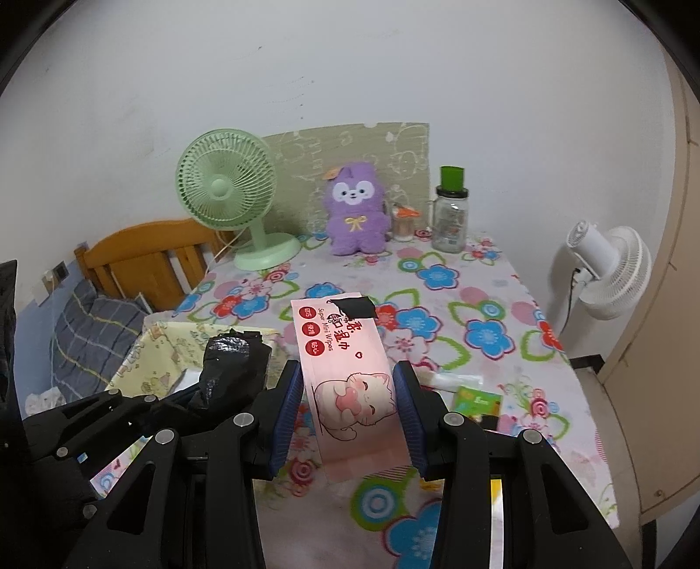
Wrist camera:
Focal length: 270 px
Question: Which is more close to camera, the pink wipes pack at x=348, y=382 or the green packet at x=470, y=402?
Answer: The pink wipes pack is in front.

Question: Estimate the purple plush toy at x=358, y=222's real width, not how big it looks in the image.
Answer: Best guess: 0.123 m.

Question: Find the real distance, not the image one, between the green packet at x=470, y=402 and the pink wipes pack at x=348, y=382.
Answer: They're about 0.206 m apart.

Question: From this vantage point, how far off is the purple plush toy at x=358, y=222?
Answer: Its depth is about 0.562 m.

